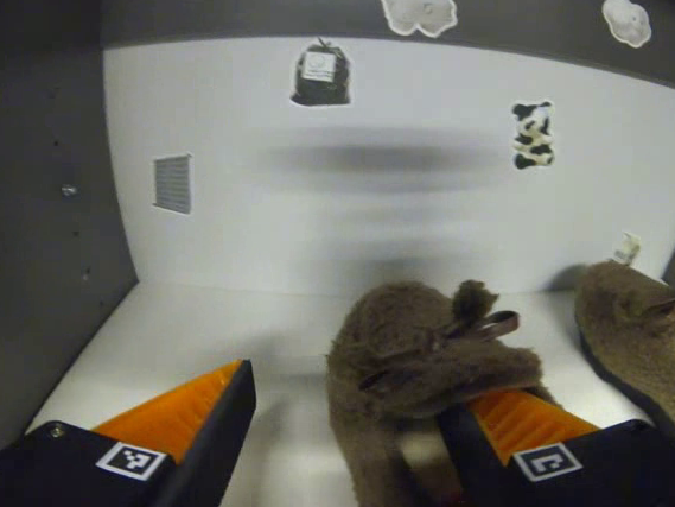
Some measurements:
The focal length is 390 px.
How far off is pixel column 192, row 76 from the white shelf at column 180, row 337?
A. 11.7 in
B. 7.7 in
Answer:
B
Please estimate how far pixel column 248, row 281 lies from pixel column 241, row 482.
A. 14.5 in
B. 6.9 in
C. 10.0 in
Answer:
B
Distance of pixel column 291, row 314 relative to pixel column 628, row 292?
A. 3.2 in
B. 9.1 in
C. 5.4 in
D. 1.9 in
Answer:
B
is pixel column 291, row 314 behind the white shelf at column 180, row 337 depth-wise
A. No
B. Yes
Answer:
B
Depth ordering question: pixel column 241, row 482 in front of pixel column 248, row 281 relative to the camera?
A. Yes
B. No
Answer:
A
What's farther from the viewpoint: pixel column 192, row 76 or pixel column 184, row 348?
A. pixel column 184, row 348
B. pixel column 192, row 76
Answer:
A
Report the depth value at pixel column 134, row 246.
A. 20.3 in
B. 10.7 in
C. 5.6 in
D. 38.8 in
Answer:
B
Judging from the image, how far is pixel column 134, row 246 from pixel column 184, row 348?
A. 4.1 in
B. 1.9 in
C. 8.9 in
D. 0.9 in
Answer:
A
